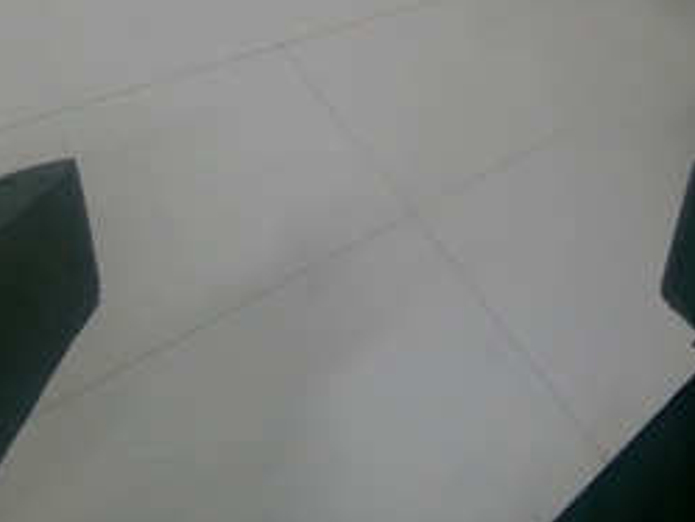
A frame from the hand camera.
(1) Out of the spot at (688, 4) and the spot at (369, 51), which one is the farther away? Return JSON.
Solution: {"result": "spot at (688, 4)"}
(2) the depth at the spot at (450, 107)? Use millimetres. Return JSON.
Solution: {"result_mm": 261}
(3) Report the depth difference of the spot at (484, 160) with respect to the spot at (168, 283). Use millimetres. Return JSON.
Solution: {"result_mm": 63}
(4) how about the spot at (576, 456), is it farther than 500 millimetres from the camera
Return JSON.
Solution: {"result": false}
